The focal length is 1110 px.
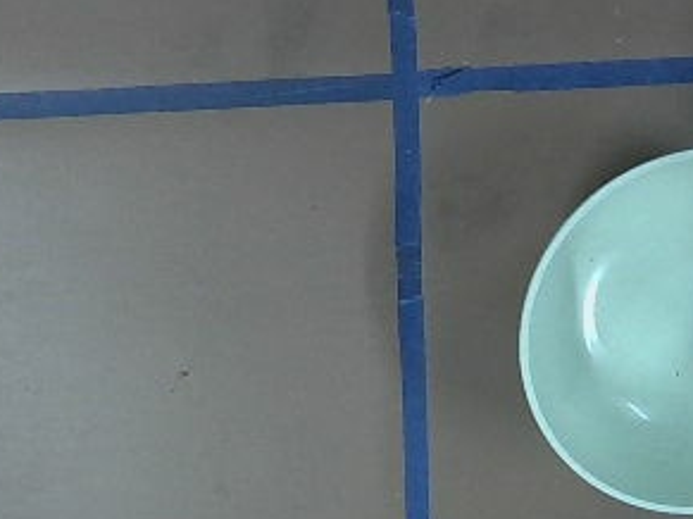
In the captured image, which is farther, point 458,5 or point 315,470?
point 315,470

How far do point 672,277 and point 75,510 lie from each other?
26.3 centimetres

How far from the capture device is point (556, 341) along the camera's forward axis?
1.405 ft

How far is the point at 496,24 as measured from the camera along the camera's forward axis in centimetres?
43.0

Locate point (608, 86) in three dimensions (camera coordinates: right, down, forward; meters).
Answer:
(0.101, -0.066, 0.435)

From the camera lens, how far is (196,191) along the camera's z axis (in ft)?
1.431

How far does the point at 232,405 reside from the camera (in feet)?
1.478

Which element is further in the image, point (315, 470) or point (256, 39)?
point (315, 470)

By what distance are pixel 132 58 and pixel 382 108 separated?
97 millimetres

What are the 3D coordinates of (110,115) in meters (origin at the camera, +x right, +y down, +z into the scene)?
(-0.090, -0.055, 0.431)

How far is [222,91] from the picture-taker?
1.413 feet

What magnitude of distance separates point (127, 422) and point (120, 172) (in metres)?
0.102

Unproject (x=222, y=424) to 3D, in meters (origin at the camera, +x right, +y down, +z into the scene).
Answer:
(-0.051, 0.068, 0.452)

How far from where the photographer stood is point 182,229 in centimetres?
43.8

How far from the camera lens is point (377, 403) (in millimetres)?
452

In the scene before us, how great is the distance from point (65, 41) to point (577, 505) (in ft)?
0.912

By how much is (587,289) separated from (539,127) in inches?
2.62

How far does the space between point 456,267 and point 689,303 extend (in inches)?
3.74

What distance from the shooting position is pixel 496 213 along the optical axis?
441mm

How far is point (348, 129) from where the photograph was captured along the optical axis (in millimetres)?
434
